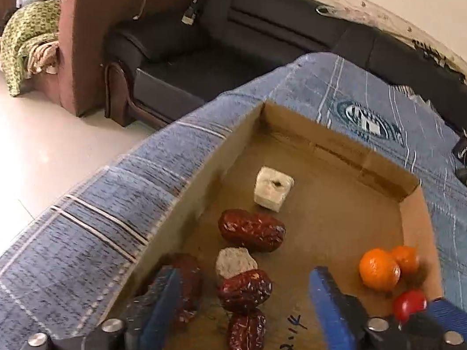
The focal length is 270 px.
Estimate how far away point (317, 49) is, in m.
1.160
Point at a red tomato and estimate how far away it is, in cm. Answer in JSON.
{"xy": [412, 302], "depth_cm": 16.4}
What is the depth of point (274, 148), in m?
0.271
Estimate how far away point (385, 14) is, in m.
1.080
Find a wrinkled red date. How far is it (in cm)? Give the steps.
Location: (260, 232)
Endpoints: (218, 224), (284, 236)
Size in pixels = √((284 - 218)² + (236 - 224)²) = 67 px
Physical size ≈ 4.4 cm
Distance from the camera = focal length × physical size / size in pixels = 270 × 4.4 / 67 = 17.7 cm
